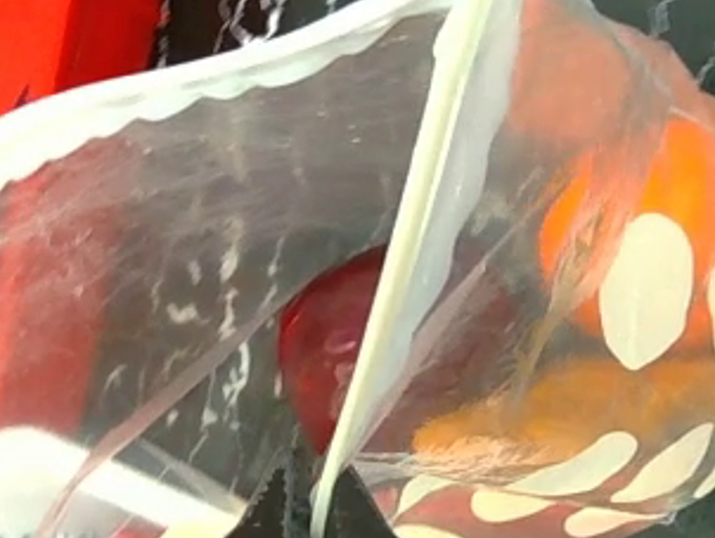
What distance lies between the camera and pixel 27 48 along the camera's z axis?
19.32 inches

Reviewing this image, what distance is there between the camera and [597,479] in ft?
0.745

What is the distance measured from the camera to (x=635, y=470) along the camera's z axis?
23.2 cm

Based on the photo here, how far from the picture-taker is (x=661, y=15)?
1.146 ft

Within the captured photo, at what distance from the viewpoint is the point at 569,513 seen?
238mm
